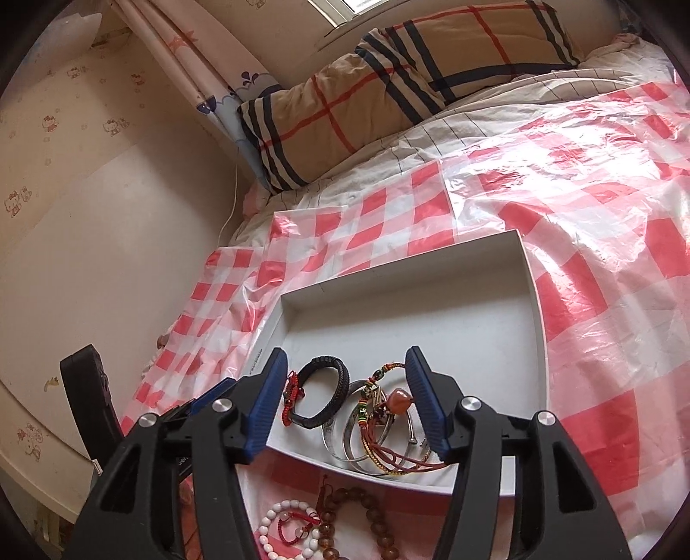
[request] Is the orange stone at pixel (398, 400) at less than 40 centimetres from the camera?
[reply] Yes.
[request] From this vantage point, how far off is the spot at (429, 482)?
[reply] ~12.8 centimetres.
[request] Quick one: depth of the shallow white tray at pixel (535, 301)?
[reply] ~13.9 centimetres.
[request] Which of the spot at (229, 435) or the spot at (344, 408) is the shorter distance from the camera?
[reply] The spot at (229, 435).
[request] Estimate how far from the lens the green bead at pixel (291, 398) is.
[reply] ~23.6 centimetres.
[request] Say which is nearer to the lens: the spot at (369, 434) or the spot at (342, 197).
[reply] The spot at (369, 434).
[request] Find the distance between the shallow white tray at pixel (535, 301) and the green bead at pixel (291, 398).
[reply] ~22.1 centimetres.
